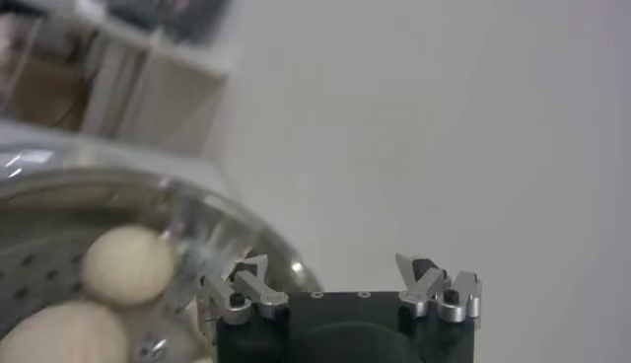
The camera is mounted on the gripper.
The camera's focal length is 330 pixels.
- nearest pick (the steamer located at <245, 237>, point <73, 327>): Point <73, 327>
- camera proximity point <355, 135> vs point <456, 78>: Point <456, 78>
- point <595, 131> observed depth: 0.367 metres
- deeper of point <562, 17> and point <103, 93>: Point <103, 93>
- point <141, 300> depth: 0.290 metres
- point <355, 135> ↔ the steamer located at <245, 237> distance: 0.307 metres
